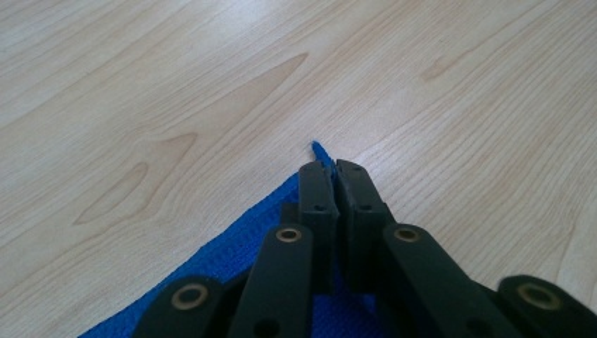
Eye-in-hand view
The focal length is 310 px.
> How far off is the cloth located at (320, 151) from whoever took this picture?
5.5 inches
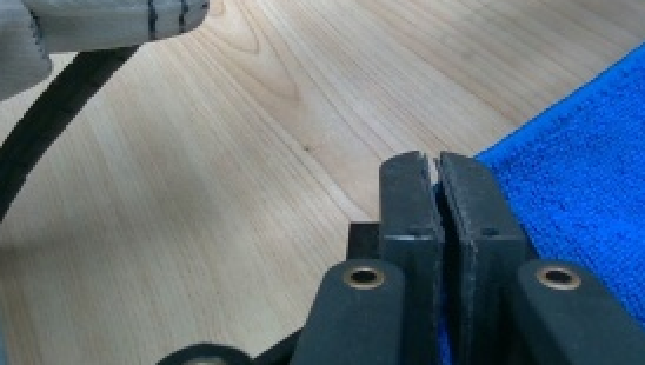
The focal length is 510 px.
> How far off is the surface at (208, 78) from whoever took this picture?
9.4 inches
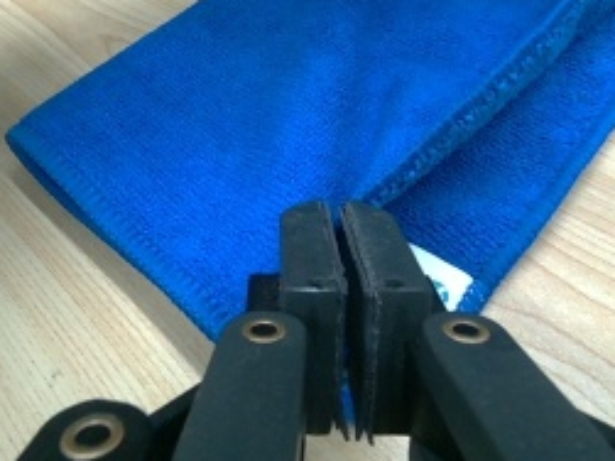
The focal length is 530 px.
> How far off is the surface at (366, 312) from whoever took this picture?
3.0 inches
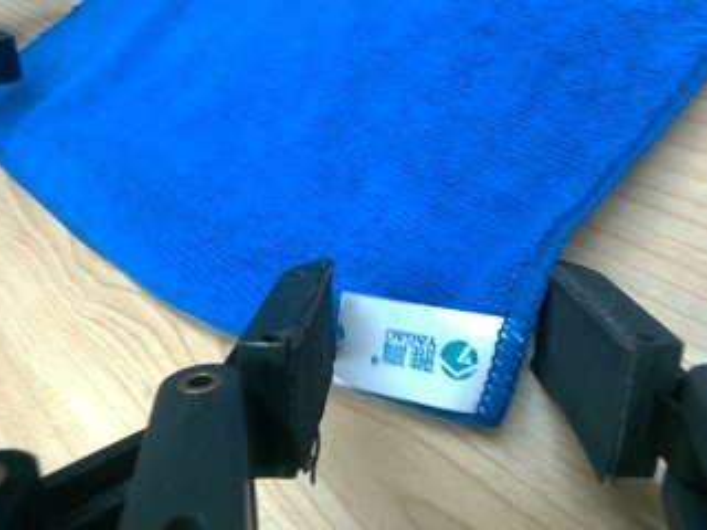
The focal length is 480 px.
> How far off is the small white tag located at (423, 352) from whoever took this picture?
3.9 inches
